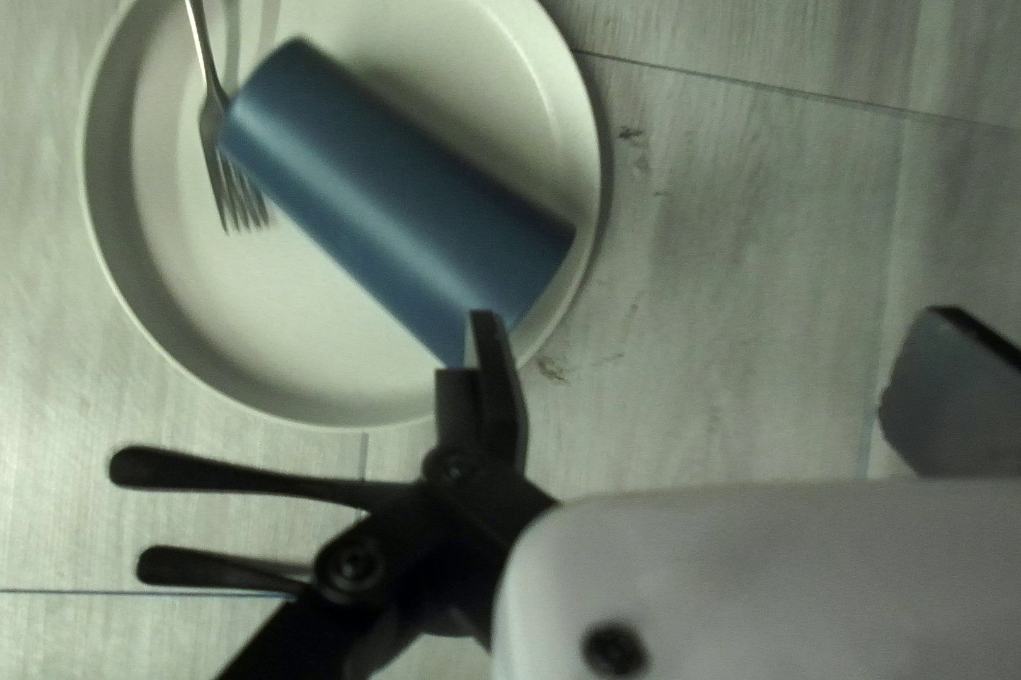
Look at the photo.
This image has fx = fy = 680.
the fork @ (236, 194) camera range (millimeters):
344
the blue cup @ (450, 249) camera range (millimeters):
282
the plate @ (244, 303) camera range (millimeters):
349
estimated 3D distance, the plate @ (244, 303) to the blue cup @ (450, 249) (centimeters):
12.4
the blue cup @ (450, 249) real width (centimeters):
6.8
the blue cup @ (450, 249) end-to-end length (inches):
5.9
